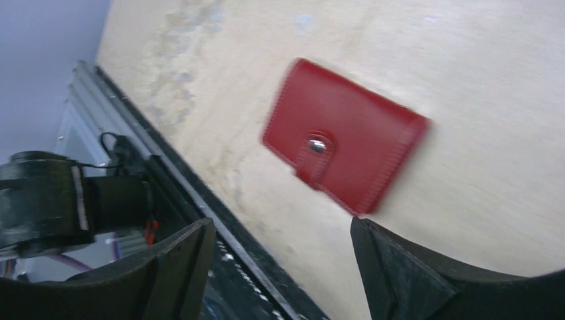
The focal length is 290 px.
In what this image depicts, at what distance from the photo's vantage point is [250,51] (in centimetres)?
26.6

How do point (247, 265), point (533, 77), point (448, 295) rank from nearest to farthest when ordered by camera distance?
point (448, 295) → point (533, 77) → point (247, 265)

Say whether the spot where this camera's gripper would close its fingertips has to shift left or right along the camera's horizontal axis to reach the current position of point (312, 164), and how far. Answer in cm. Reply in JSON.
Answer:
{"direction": "right", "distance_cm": 1.9}

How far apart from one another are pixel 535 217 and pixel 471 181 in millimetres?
34

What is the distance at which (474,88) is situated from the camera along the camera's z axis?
168 mm

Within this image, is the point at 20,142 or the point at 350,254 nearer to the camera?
the point at 350,254

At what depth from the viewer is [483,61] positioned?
6.51 inches

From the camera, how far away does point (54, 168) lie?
9.76 inches

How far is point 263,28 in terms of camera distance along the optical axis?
257 mm

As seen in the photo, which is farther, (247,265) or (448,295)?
(247,265)

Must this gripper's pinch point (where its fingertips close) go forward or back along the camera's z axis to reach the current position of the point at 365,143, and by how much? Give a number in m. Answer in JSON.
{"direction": "forward", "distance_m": 0.038}

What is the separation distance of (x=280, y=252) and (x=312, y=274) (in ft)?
0.113

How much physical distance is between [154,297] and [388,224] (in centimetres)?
15.6

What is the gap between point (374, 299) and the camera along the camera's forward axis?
0.120 meters

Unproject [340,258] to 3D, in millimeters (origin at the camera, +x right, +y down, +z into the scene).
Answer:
(40, 70, 216)

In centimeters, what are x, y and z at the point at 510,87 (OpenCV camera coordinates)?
(12.3, -4.2, 15.8)

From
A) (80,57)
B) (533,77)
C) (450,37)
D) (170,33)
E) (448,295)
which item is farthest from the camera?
(80,57)

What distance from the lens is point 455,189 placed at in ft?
0.570

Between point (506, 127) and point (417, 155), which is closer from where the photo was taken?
point (506, 127)

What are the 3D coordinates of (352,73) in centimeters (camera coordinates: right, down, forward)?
(4.7, -6.6, 21.0)

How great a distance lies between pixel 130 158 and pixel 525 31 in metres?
0.398

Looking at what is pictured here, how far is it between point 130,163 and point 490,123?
1.240 ft

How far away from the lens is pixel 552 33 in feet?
0.489

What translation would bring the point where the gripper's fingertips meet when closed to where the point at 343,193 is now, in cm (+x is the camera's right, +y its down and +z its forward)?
(3.9, -0.7, 4.7)

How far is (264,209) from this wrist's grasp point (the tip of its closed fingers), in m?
0.112

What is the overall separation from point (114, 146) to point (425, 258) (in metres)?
0.412

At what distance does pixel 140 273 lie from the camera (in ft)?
0.252
